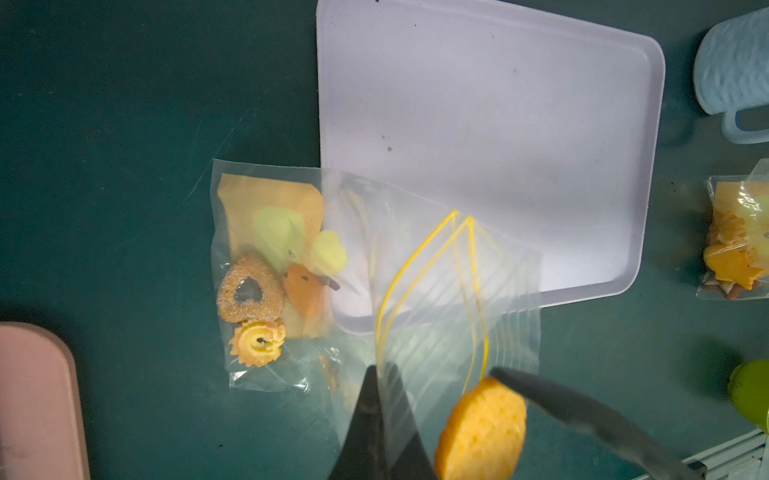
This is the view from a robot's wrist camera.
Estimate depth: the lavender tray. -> ~257 mm
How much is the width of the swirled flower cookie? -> ~37 mm
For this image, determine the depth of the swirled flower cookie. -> ~201 mm
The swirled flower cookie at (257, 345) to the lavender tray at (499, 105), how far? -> ~286 mm
